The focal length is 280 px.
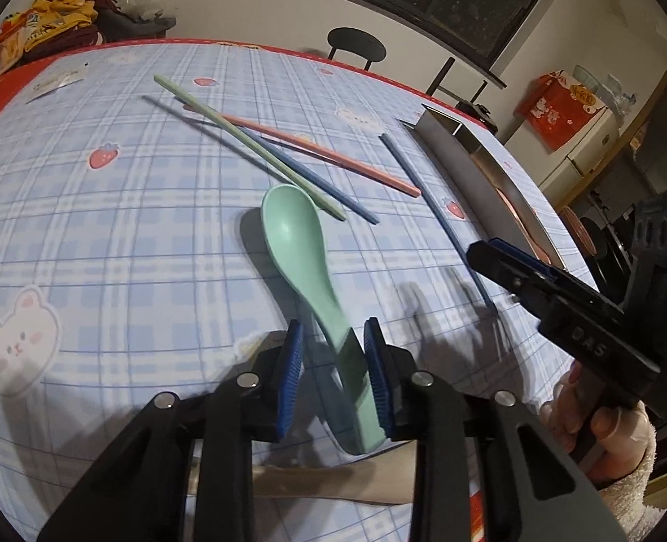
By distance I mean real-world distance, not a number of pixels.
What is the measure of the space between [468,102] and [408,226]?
1464mm

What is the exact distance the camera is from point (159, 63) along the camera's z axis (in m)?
0.23

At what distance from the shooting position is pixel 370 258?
180mm

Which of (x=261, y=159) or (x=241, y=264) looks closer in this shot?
(x=241, y=264)

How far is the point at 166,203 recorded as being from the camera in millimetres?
141

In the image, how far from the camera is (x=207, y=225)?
145mm

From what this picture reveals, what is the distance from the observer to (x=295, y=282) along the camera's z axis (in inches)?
5.34

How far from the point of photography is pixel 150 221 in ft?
0.43

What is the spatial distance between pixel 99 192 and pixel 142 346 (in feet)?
0.35

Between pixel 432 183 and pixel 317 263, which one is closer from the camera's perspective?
pixel 317 263

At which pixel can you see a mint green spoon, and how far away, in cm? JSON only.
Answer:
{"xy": [306, 260], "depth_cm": 14.6}

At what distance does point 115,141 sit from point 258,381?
0.21 metres

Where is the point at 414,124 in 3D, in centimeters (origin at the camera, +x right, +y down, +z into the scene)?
(12.6, -22.5, 37.1)

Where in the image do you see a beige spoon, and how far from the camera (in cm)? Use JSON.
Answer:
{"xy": [329, 485], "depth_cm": 9.3}

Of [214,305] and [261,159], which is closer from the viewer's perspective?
[214,305]

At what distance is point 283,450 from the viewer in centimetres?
10.1

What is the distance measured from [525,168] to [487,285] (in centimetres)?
188.6

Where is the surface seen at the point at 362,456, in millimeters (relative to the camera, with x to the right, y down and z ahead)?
(14, 89, 111)

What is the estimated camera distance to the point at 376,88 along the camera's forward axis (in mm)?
412
